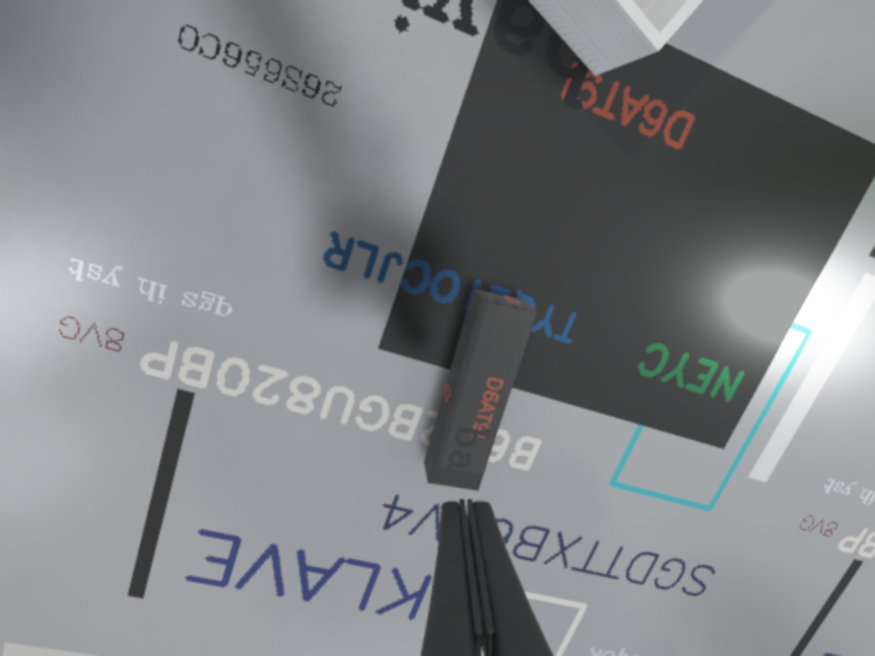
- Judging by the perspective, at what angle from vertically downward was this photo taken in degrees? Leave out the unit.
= 19
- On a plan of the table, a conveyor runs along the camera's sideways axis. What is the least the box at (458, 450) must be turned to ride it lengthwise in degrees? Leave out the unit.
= 75
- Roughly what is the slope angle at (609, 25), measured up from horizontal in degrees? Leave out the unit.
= 90
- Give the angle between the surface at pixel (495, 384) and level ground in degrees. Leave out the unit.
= 0
